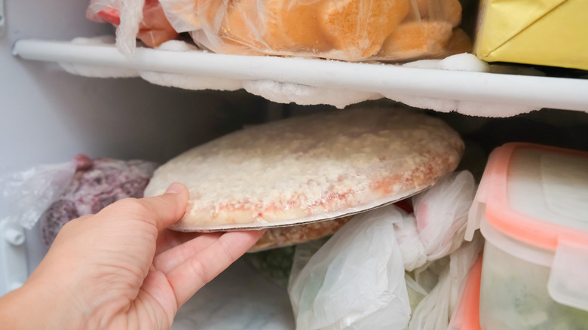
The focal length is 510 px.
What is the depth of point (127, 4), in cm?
37.3
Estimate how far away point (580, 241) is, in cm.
26.7
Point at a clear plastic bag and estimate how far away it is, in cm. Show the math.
Pixel: (436, 221)
Opposite edges: (405, 268), (469, 172)
Apparent size = √((469 - 405)² + (268 - 172)²) = 115 px
Physical size ≈ 8.7 cm
Depth = focal length × physical size / apparent size = 510 × 8.7 / 115 = 38.6 cm
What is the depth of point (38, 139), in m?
0.481
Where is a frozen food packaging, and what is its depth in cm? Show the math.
Pixel: (310, 169)
Opposite edges: (147, 196), (461, 142)
Apparent size = √((461 - 147)² + (196 - 142)²) = 319 px
Physical size ≈ 24.9 cm
Depth = focal length × physical size / apparent size = 510 × 24.9 / 319 = 39.8 cm
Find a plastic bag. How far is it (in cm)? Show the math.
Pixel: (94, 190)
Opposite edges: (41, 221), (154, 163)
Apparent size = √((154 - 41)² + (221 - 163)²) = 127 px
Physical size ≈ 12.1 cm
Depth = focal length × physical size / apparent size = 510 × 12.1 / 127 = 48.6 cm
